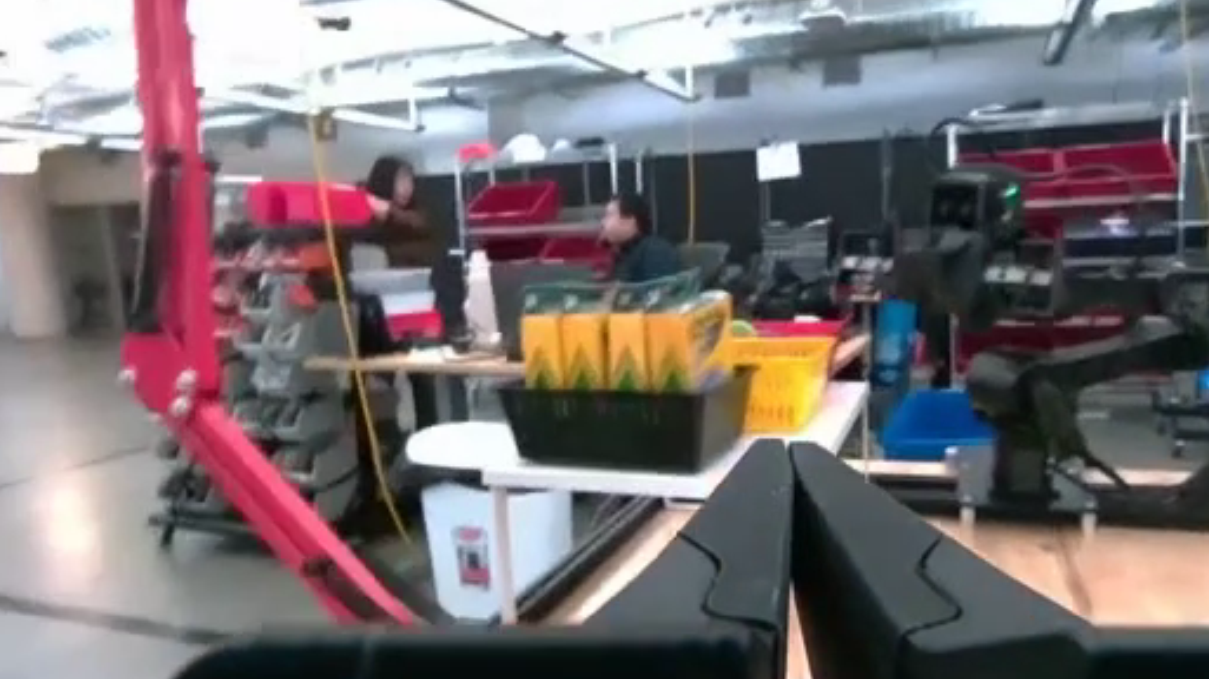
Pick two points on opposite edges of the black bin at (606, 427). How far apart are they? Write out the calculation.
Real size ≈ 15.1 cm
Edges: (514, 433), (742, 419)
Apparent size = sqrt((742 - 514)^2 + (433 - 419)^2) = 228 px
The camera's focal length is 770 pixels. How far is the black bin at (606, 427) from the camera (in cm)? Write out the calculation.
Depth = focal length * real size / apparent size = 770 * 15.1 / 228 = 51.0 cm
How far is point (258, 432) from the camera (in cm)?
271.1
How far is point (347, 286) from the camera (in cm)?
261.2
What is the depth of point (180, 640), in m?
2.23
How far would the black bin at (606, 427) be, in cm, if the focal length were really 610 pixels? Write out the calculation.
Depth = focal length * real size / apparent size = 610 * 15.1 / 228 = 40.4 cm
